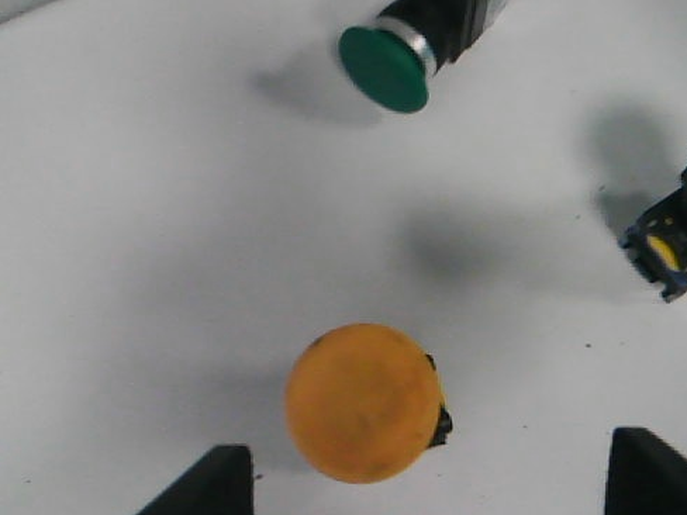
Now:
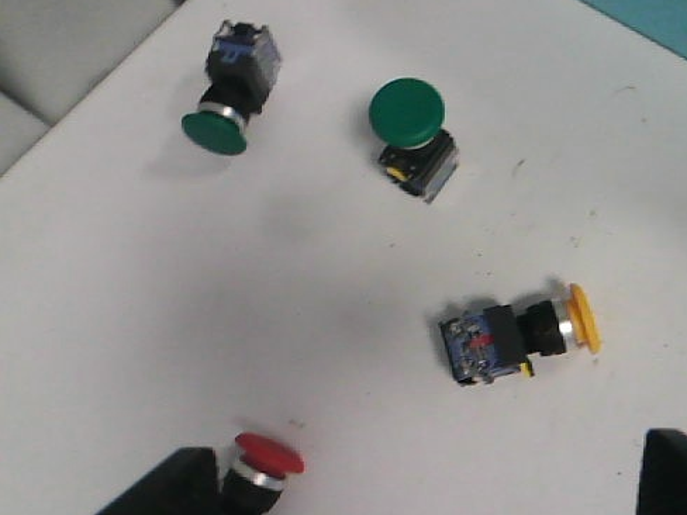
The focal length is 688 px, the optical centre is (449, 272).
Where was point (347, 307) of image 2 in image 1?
[487, 421]
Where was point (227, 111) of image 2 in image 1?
[418, 43]
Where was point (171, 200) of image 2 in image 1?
[275, 143]
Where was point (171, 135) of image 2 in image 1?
[310, 45]
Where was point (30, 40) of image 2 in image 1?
out of view
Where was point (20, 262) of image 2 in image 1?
[17, 151]
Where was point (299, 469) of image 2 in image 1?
out of view
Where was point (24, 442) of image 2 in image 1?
out of view
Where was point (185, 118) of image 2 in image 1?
[348, 31]
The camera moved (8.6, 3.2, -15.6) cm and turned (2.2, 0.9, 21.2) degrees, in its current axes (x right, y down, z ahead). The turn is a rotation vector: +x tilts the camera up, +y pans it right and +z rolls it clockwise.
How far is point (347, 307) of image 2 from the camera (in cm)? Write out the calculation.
Same point in image 1: (487, 421)
Lens distortion: small
With the camera's turn undone = (487, 421) rotated by (-2.2, -0.9, -21.2) degrees = (533, 426)
Parallax in x = 533 − 347 = 186 px
Pixels from centre = 533 − 449 = 84 px
Depth = (focal length × move right − pixels from centre × move ahead) ÷ parallax = (688 × 8.6 − 84 × (-15.6)) ÷ 186 = (5916.8 − (-1310.4)) ÷ 186 = 7227.2 ÷ 186 = 38.9 cm
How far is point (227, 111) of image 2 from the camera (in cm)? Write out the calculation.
Same point in image 1: (418, 43)
Lens distortion: small
With the camera's turn undone = (418, 43) rotated by (-2.2, -0.9, -21.2) degrees = (333, 99)
Parallax in x = 333 − 227 = 106 px
Pixels from centre = 333 − 449 = -116 px
Depth = (focal length × move right − pixels from centre × move ahead) ÷ parallax = (688 × 8.6 − (-116) × (-15.6)) ÷ 106 = (5916.8 − 1809.6) ÷ 106 = 4107.2 ÷ 106 = 38.7 cm
